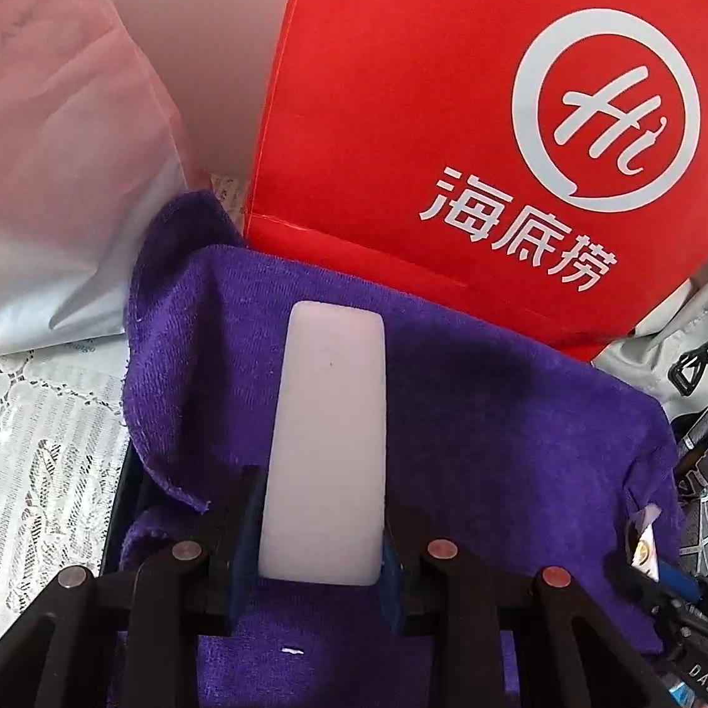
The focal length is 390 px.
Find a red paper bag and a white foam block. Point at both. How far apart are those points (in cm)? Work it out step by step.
Red paper bag: pixel (477, 100), depth ≈ 9.0 cm
White foam block: pixel (322, 445), depth ≈ 9.8 cm
Difference in the image plane ≈ 11.6 cm
Depth difference = 9.8 - 9.0 = 0.8 cm
Total distance = sqrt(difference in the image plane^2 + depth difference^2) = sqrt(11.6^2 + 0.8^2) = 11.6 cm
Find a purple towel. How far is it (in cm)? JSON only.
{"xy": [508, 433], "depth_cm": 18.9}
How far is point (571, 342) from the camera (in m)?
0.183
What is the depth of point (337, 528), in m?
0.089
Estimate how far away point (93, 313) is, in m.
0.135
